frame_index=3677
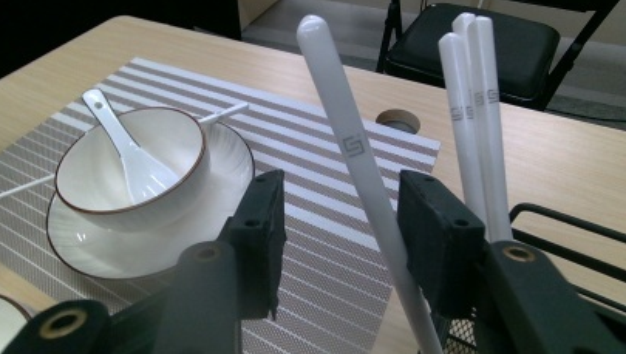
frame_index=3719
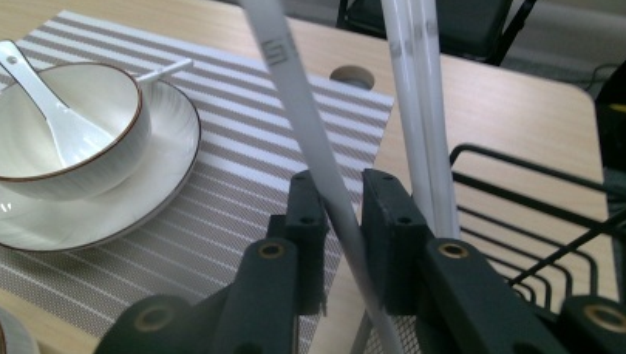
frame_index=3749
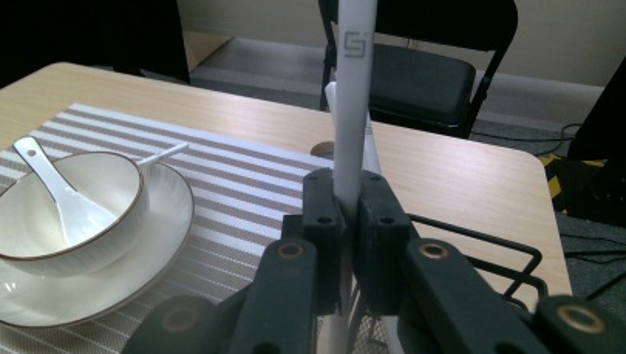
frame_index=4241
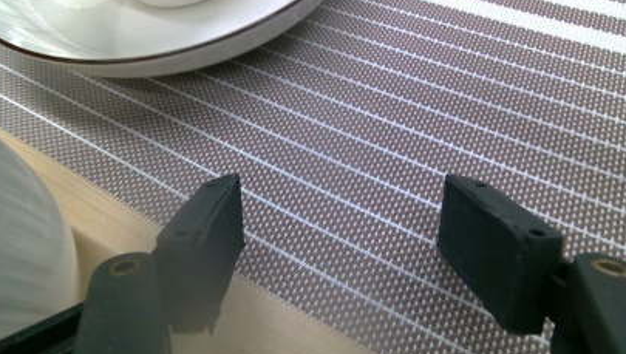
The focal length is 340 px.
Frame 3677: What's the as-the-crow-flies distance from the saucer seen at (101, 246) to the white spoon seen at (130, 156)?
Close to 0.081 metres.
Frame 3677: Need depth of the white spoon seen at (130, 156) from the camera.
0.291 metres, roughly.
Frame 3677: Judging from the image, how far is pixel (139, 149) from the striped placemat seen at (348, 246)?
approx 0.202 metres
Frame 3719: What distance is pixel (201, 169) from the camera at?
It's roughly 0.301 metres from the lens.
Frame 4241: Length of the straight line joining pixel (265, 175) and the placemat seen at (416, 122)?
0.062 metres
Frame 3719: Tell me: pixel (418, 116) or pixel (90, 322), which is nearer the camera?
That's pixel (418, 116).
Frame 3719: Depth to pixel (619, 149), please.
I'd say 1.108 metres.
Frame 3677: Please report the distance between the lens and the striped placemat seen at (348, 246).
The striped placemat seen at (348, 246) sits about 0.286 metres away.
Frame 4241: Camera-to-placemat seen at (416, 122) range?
Somewhere near 0.132 metres.
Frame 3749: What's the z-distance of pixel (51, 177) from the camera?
0.293 metres.
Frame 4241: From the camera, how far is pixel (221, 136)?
0.135 metres, roughly.
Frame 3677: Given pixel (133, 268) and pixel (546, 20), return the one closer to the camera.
Pixel (133, 268).
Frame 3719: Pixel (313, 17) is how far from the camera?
The depth is 1.603 metres.
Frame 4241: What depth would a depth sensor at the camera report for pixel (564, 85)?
0.136 metres or so.
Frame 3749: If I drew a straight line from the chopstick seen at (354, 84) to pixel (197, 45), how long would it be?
Roughly 2.119 metres.
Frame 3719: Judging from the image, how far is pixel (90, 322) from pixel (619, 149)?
Roughly 1.473 metres.
